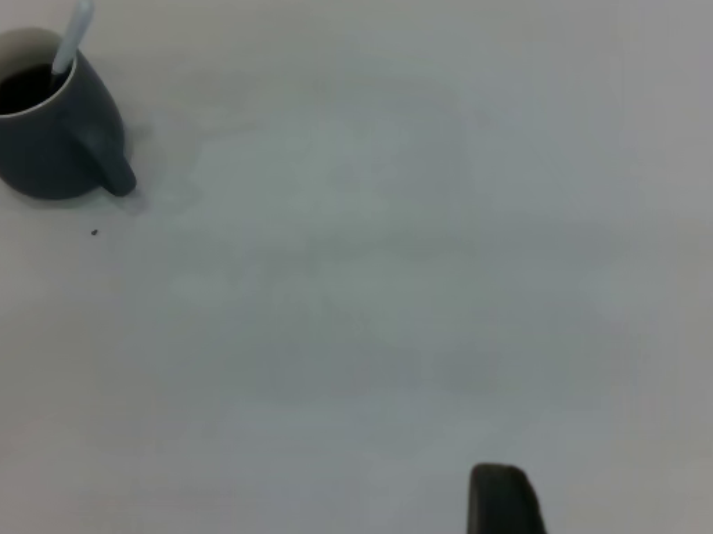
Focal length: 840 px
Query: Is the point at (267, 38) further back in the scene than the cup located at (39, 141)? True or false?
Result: True
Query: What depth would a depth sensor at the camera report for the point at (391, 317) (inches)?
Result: 21.2 inches
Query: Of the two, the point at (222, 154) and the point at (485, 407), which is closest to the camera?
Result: The point at (485, 407)
